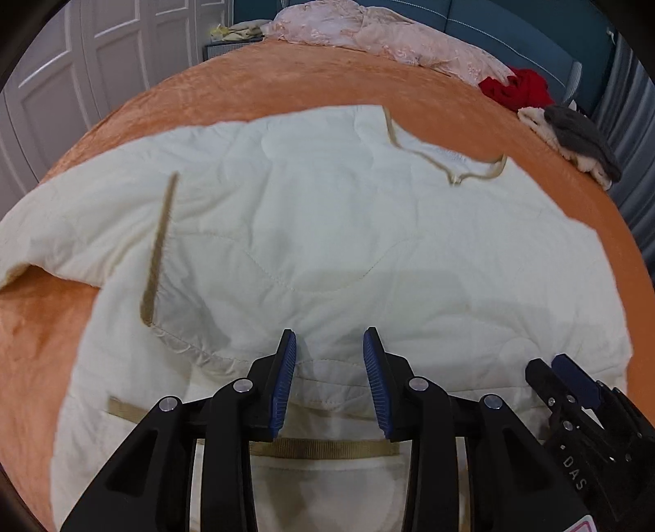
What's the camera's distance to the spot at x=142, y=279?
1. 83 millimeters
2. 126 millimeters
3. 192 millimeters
2
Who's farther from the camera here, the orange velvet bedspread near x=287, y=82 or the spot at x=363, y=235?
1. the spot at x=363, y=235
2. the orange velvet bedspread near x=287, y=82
2
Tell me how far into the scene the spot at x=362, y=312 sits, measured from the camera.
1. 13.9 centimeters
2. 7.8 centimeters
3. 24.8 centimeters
1
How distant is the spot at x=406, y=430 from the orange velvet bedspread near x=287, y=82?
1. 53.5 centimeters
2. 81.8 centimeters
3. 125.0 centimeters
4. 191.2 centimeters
1
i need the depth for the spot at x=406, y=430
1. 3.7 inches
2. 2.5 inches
2
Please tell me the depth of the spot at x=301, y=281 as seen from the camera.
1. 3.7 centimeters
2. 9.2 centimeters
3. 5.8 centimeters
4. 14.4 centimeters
4
